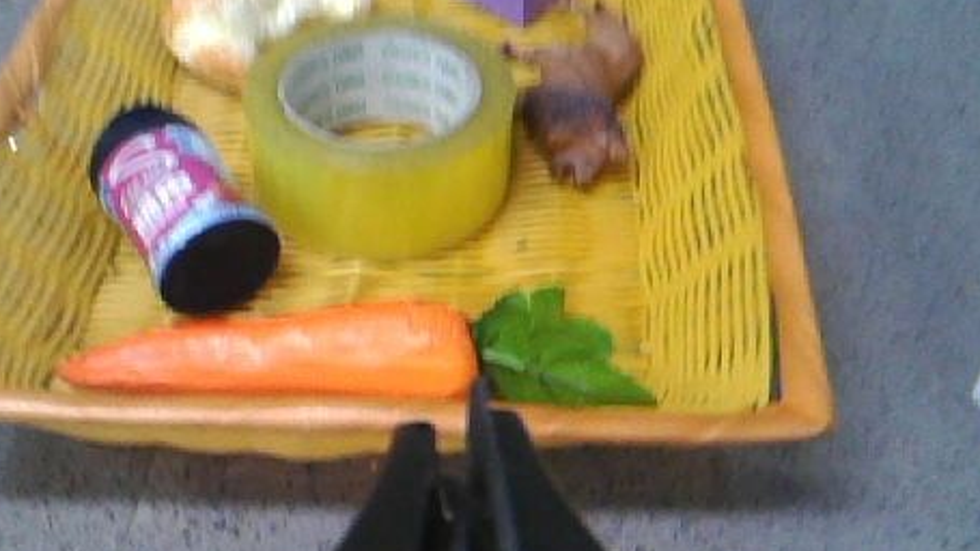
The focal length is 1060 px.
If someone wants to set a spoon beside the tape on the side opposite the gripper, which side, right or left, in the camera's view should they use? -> left
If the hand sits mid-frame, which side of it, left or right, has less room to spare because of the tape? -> left
